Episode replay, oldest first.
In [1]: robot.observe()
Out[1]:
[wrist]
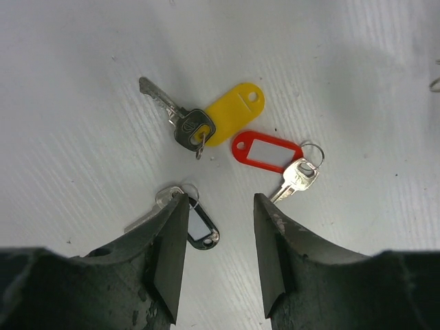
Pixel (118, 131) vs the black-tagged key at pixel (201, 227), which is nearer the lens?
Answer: pixel (118, 131)
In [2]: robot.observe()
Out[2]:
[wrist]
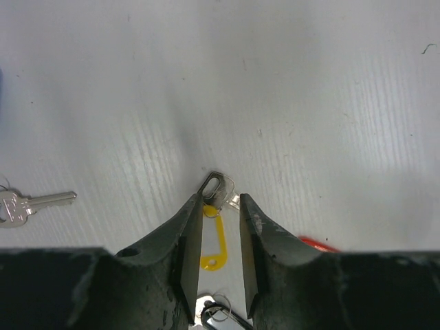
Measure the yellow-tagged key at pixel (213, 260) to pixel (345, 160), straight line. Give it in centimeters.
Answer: 11.4
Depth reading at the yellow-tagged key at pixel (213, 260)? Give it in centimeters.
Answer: 18.7
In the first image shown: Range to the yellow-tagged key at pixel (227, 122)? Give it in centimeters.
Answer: 16.4
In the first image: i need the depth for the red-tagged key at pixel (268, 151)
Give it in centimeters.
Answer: 17.2
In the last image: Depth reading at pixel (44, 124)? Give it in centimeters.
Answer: 16.1
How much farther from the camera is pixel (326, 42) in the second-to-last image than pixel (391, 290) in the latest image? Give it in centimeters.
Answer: 12.3
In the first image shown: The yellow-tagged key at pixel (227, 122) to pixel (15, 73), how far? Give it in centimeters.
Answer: 12.0
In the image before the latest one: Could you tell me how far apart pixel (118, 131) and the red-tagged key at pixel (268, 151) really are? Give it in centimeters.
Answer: 9.3
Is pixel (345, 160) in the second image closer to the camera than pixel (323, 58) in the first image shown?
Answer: No
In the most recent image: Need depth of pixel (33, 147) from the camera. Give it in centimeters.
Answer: 16.3
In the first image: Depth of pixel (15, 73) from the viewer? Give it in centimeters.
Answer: 14.5
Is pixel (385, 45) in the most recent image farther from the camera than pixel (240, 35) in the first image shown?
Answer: Yes
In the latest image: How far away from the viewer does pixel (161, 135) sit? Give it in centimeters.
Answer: 16.9
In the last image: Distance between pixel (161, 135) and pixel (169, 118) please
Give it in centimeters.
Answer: 1.2
